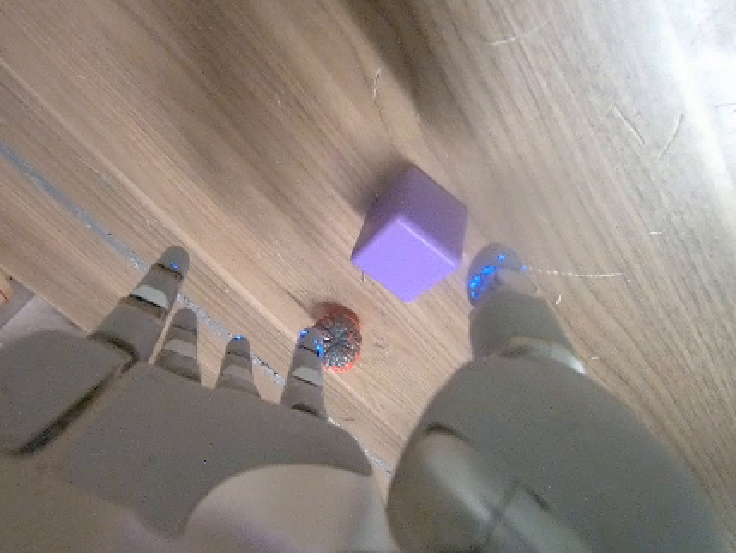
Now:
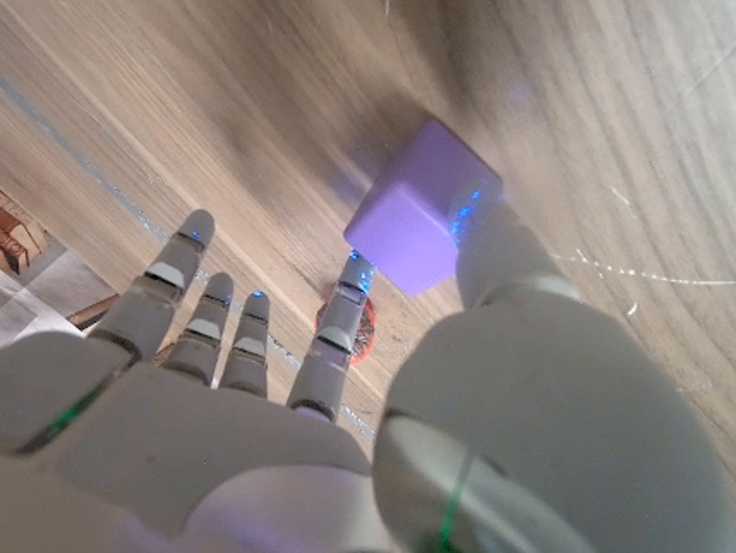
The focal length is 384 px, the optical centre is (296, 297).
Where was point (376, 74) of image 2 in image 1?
[365, 138]
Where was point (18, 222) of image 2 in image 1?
out of view
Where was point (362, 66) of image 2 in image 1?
[354, 132]
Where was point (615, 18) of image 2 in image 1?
[529, 106]
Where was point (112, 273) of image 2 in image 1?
[85, 314]
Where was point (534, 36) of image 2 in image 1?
[479, 116]
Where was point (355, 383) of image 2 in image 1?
[340, 393]
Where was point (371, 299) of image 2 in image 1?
[356, 313]
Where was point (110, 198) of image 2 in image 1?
[98, 241]
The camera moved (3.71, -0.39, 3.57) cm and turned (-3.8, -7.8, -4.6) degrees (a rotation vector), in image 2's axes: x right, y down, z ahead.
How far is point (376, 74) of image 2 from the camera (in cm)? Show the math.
Same point in image 1: (365, 138)
Lens distortion: small, but non-square pixels can throw off triangulation
Estimated depth ≈ 15.1 cm
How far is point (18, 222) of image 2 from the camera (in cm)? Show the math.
Same point in image 1: out of view, so can't triangulate
Estimated depth ≈ 51.4 cm
